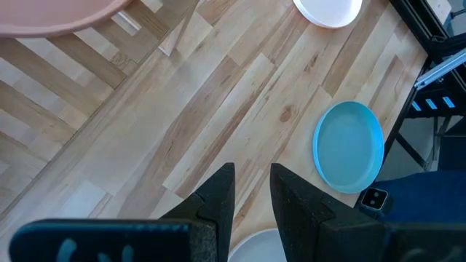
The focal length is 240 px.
how much further forward from the fingertips to the terracotta red plate near (33, 18)
Use a full sentence.
=> The forward offset of the terracotta red plate near (33, 18) from the gripper's fingertips along the approach axis is 7.9 centimetres.
Aligning with the terracotta red plate near (33, 18). Lateral correction? Vertical correction? Use a full sentence.
=> Aiming the tool tip at the terracotta red plate near (33, 18) without moving forward requires 14.7 centimetres to the left and 7.4 centimetres up.
